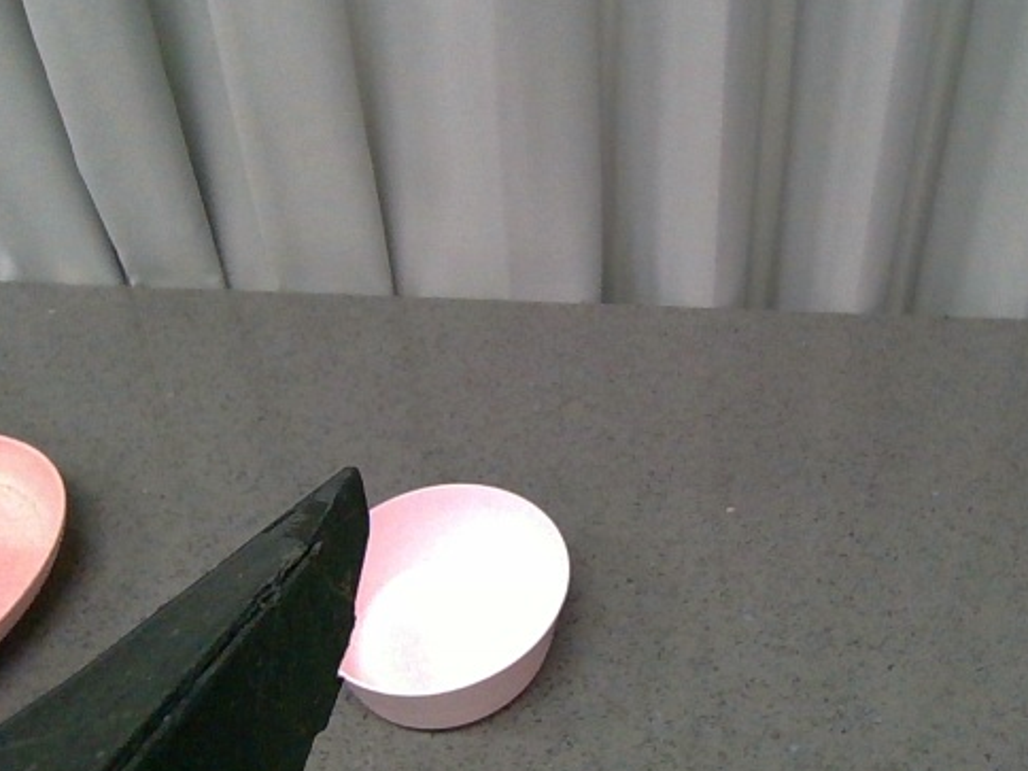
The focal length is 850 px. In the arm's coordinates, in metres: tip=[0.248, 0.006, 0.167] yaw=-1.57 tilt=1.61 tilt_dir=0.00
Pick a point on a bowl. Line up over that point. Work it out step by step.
Bowl: at (459, 600)
Going straight down, the gripper lands: below the image
Gap right in the image: about -0.101 m
Gap up in the image: about 0.240 m
Image right, in the arm's axes = (cos(yaw), sin(yaw)) = (cos(-1.57), sin(-1.57)) = (0.001, -1.000)
Image up, in the arm's axes = (-sin(yaw), cos(yaw)) = (1.000, 0.001)
Move = gap right * image right + gap up * image up = -0.101 * (0.001, -1.000) + 0.240 * (1.000, 0.001) = (0.240, 0.101) m
Goal = tip + move = (0.248, 0.006) + (0.240, 0.101) = (0.488, 0.107) m
Distance to move = sqrt(0.240^2 + 0.101^2) = 0.260 m
Lined up to begin with (within 0.02 m)? 0.260 >= 0.02, so no
